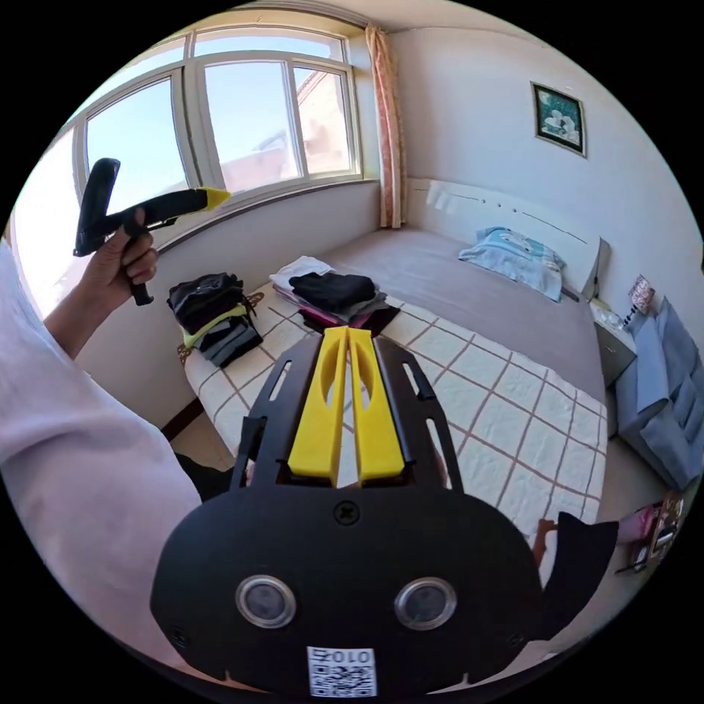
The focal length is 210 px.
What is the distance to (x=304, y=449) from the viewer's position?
0.210 ft

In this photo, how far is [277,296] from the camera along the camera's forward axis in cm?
64.6

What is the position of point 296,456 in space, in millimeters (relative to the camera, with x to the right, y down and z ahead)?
(-18, 34, 62)

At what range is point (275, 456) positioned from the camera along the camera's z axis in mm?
61

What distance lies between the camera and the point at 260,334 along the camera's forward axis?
0.54 m

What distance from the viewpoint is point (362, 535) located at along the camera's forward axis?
1.53 inches

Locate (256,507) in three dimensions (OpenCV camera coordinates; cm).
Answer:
(-2.6, 4.2, 4.3)

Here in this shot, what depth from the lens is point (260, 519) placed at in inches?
1.58

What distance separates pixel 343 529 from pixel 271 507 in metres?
0.02

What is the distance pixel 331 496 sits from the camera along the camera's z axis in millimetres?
47

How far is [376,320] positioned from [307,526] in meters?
0.47

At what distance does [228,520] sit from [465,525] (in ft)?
0.21

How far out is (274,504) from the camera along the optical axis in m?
0.04

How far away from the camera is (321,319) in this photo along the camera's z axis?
1.617ft

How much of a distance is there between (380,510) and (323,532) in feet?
0.05

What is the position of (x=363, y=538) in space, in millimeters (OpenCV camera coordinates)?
(3, 45, 38)
